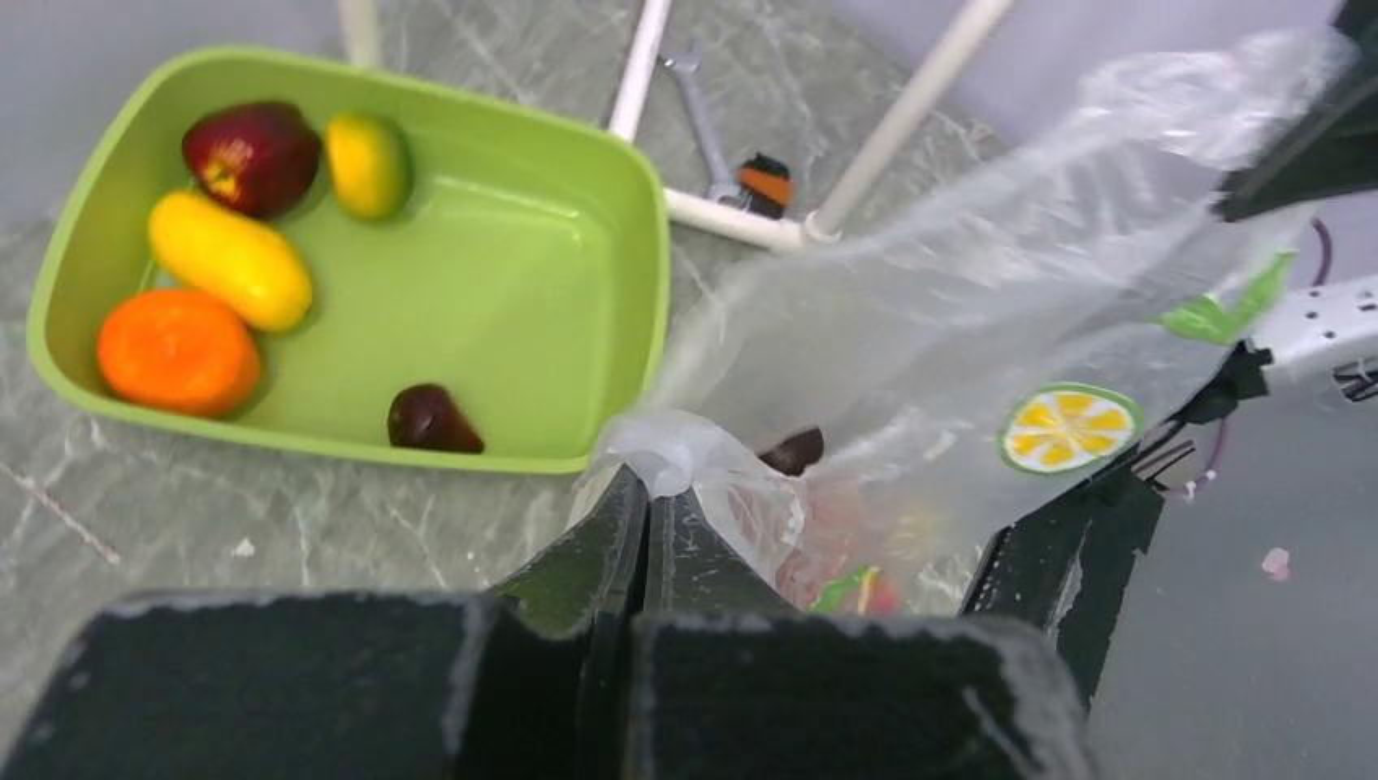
If a robot planned a grasp for the green tray at pixel (494, 296) assuming it was the size of the maroon fruit at pixel (251, 147), would it overestimate or underestimate the object's width? -> underestimate
If a label said the green tray at pixel (494, 296) is shorter than the maroon fruit at pixel (251, 147), would the label be inaccurate? -> yes
